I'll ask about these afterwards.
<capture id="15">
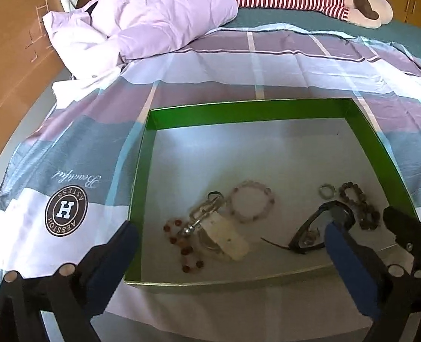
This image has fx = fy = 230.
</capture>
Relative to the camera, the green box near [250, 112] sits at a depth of 27.8 cm.
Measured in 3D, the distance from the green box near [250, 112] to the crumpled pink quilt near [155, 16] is 40.7 cm.
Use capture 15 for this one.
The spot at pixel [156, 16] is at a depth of 46.8 cm.
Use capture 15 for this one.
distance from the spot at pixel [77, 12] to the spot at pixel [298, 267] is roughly 74.0 cm
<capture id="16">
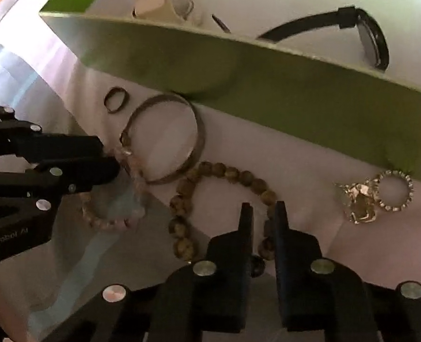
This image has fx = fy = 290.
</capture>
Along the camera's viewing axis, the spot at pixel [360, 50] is 15.2 cm out.
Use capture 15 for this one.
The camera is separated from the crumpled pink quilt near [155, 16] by 46.8 cm.
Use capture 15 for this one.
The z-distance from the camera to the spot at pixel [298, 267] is 21.5 cm.
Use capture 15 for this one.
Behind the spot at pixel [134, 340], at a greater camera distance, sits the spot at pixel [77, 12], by 26.2 cm.
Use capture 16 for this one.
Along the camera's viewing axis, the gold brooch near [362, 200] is 12.8 cm out.
